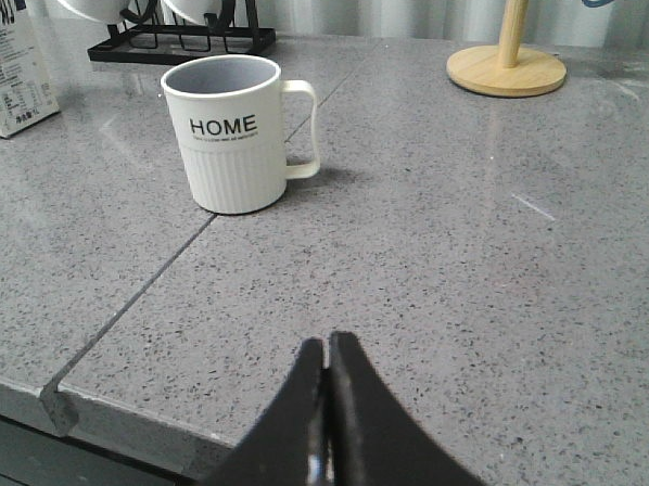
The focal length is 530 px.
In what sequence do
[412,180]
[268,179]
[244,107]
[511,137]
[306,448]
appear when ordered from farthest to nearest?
[511,137], [412,180], [268,179], [244,107], [306,448]

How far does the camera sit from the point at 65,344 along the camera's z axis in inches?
12.09

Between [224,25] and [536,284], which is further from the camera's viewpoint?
[224,25]

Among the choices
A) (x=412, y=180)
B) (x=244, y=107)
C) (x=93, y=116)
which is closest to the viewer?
(x=244, y=107)

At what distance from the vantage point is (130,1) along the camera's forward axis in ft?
2.305

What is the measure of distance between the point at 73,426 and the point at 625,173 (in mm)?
425

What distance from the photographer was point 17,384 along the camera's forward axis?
11.25 inches

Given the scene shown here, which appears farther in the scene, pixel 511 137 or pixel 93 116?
pixel 93 116

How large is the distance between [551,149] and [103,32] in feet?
2.266

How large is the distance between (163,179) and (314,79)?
25.3 centimetres

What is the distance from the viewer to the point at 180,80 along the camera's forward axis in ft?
1.275

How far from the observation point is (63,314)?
0.327 metres

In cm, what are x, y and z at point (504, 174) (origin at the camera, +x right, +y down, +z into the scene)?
(14.5, -5.6, 43.3)

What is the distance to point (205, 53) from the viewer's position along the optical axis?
699 mm

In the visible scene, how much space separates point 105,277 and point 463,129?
33.7 cm

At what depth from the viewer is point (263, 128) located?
0.369 meters

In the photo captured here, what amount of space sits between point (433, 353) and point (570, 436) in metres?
0.074

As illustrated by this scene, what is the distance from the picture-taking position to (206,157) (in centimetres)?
37.3

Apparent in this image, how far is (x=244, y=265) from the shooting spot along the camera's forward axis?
355 millimetres

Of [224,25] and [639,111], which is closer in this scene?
[639,111]

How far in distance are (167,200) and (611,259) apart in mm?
322

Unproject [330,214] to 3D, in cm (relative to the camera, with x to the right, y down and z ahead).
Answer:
(0.4, -2.2, 39.9)

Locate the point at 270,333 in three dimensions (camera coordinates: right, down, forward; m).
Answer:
(-0.031, 0.052, 0.306)
